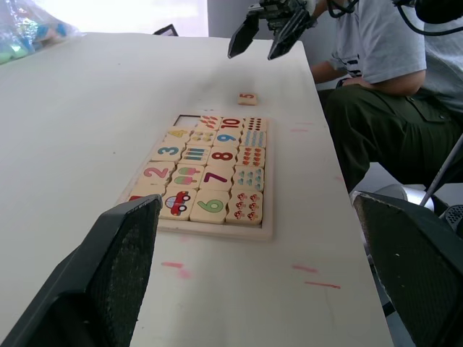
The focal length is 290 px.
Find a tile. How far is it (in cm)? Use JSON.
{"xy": [210, 207], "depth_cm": 23.3}
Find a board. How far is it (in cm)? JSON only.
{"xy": [219, 183], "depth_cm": 25.7}
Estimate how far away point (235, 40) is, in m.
0.410
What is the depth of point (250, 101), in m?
0.413
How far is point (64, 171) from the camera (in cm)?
27.0
